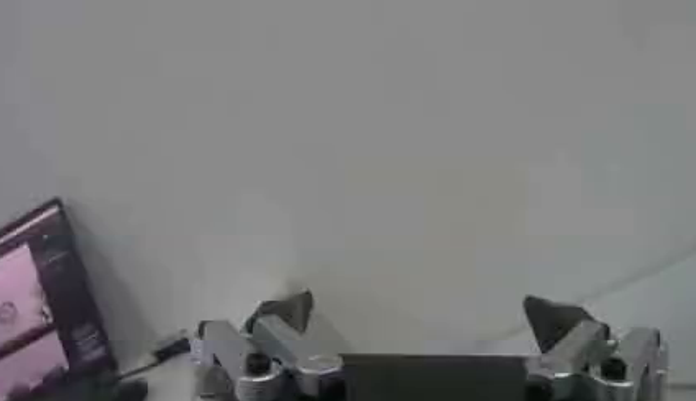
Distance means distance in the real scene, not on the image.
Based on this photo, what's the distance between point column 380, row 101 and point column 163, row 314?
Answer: approximately 46.0cm
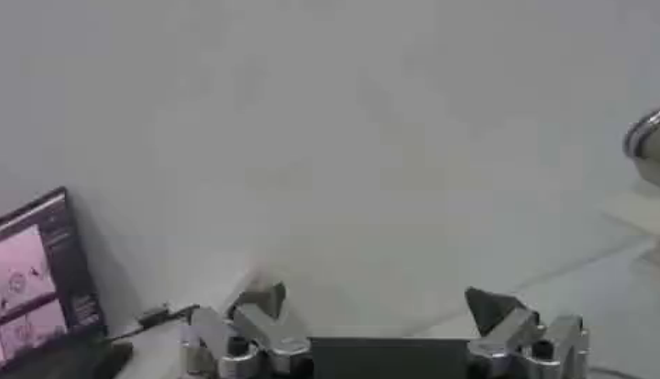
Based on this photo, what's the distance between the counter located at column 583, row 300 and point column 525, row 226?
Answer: approximately 13.1cm
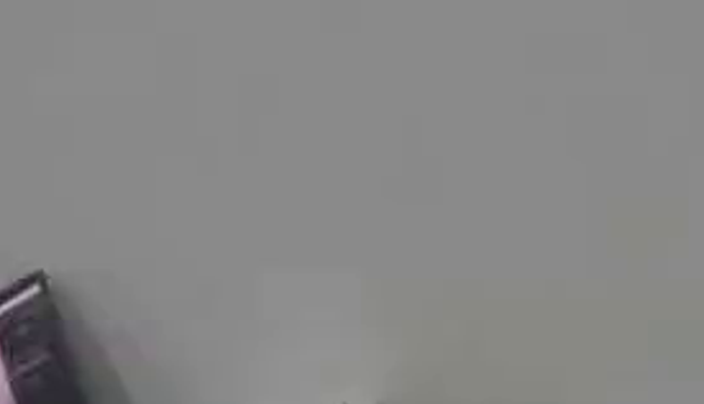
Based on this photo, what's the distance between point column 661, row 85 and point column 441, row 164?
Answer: approximately 19.3cm
